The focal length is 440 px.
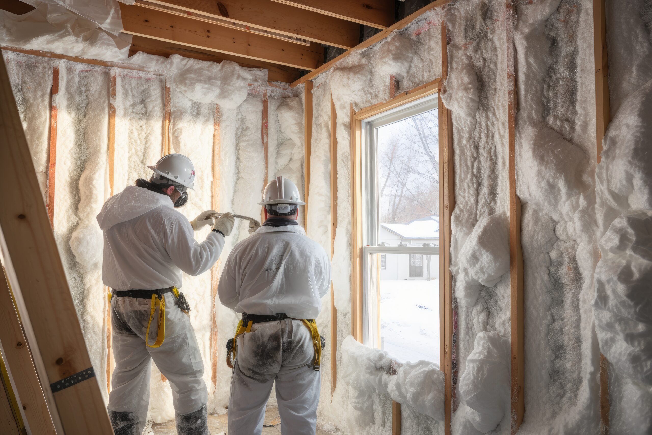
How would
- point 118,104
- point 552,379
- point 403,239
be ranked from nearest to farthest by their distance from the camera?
point 552,379 < point 403,239 < point 118,104

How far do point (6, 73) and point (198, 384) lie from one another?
5.97 feet

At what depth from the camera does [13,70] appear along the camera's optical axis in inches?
109

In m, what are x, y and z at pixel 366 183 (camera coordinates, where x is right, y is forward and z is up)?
(0.26, 2.85, 0.22)

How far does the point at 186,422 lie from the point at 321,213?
155cm

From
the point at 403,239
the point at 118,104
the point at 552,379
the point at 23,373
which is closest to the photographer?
the point at 23,373

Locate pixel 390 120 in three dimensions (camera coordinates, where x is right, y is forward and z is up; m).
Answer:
(0.39, 2.69, 0.59)

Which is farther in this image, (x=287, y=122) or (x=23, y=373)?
(x=287, y=122)

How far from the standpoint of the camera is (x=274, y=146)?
11.6 ft

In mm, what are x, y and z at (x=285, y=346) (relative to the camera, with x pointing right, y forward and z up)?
(-187, 2053, -600)

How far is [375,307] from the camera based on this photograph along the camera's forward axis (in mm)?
2797

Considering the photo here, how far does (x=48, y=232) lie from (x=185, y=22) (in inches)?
90.2

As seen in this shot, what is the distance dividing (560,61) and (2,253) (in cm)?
194

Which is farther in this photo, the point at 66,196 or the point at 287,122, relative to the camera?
the point at 287,122

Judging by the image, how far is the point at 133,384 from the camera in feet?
7.76

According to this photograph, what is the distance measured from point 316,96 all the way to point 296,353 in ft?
6.41

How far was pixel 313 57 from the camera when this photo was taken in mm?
3240

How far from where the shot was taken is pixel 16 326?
3.85ft

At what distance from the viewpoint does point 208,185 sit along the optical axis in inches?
129

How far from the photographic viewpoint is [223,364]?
3291 millimetres

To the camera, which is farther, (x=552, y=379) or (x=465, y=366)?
(x=465, y=366)

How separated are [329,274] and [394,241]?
504mm

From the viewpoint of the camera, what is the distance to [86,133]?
9.68 ft
